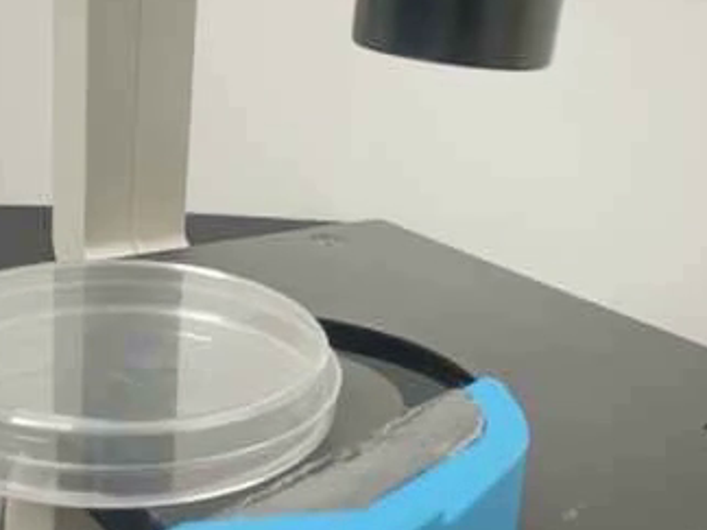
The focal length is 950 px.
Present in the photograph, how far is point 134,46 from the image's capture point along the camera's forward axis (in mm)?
301

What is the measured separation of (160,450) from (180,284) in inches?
3.08

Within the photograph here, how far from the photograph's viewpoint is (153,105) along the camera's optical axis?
31.1 centimetres

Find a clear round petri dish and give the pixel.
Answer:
(112, 376)

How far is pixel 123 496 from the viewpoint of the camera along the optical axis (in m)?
0.16

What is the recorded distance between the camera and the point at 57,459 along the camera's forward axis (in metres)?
0.16

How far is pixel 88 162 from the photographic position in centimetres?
30.5

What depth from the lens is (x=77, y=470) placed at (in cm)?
16.4

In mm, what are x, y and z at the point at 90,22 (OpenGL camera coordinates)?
(-79, 73, -291)

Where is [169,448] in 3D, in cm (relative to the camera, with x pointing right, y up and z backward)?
(-3.3, -3.2, -16.7)

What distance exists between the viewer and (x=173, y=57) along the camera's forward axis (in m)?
0.31

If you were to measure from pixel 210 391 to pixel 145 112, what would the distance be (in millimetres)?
144

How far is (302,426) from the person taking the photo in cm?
18.5
